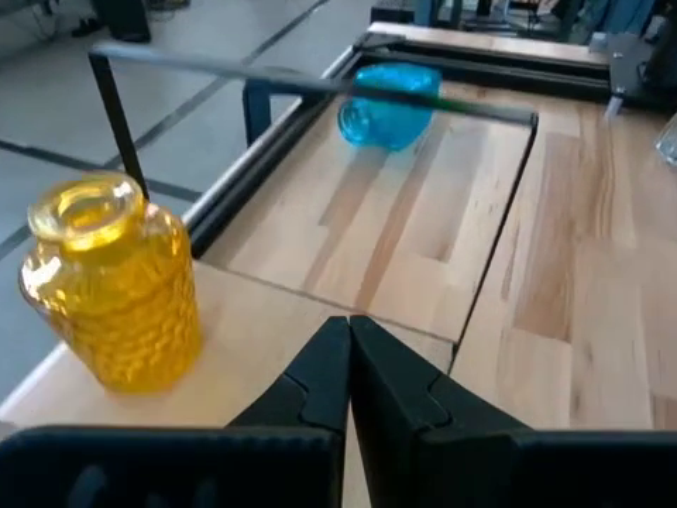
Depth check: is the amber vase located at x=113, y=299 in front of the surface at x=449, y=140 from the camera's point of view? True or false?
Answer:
true
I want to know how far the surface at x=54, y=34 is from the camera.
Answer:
Its depth is about 126.9 inches.
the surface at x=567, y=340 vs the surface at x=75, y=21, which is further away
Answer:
The surface at x=75, y=21 is more distant.
